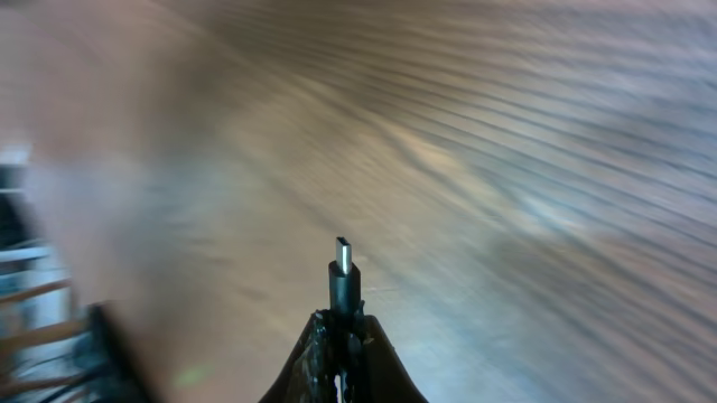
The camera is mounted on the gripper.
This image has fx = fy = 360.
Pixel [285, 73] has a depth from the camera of 25.0 centimeters.
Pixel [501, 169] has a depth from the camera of 17.3 centimeters.
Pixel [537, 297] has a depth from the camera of 16.8 centimeters.
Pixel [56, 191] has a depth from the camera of 52.5 centimeters.
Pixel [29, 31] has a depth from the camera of 54.5 centimeters.
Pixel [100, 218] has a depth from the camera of 44.2 centimeters.
